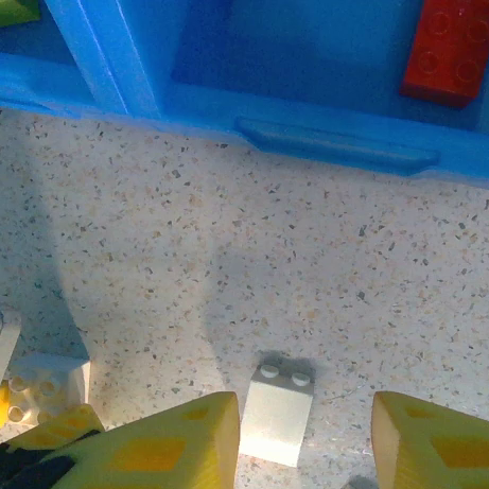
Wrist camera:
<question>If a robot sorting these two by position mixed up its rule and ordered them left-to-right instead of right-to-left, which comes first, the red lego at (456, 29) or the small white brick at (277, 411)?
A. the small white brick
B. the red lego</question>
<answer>A. the small white brick</answer>
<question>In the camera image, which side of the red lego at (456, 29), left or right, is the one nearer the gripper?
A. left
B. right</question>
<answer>A. left</answer>
